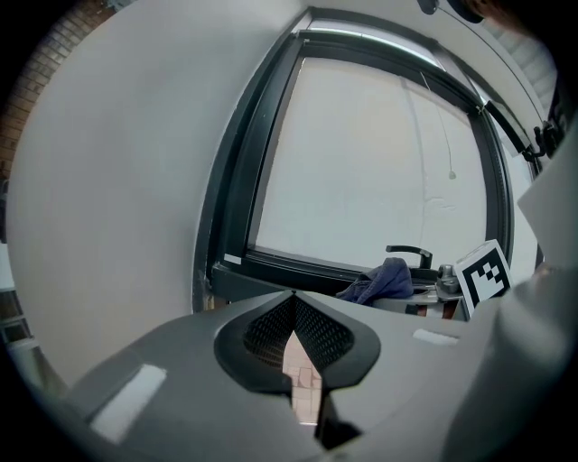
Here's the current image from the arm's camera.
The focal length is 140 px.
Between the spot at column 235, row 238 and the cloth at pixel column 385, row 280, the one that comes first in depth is the cloth at pixel column 385, row 280.
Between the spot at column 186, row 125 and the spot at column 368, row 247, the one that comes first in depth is the spot at column 186, row 125.
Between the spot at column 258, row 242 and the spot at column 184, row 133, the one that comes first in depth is the spot at column 184, row 133.
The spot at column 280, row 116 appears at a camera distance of 283 mm.
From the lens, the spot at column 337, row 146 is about 300 mm away.
